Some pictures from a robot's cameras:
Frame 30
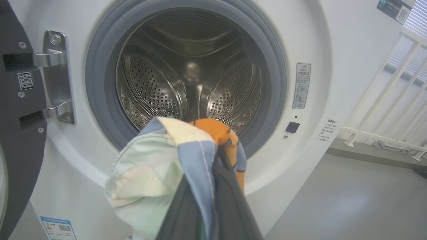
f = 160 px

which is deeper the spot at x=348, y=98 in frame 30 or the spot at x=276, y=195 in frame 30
the spot at x=276, y=195 in frame 30
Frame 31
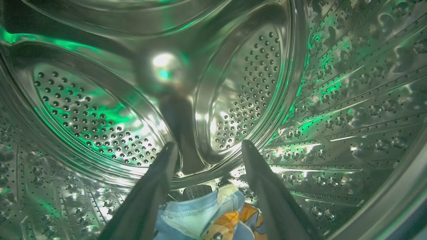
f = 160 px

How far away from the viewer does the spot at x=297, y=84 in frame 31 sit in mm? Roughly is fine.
Looks like 308 mm.
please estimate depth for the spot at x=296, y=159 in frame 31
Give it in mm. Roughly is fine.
Around 283 mm.
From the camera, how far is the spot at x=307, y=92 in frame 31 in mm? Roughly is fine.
Roughly 293 mm.
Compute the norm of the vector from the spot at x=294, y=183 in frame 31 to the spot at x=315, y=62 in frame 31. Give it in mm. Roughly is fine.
I'd say 204 mm.
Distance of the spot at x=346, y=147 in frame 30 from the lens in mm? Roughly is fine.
About 1390 mm.
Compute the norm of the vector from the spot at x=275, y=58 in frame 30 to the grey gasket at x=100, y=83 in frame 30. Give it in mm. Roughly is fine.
Somewhere around 278 mm.
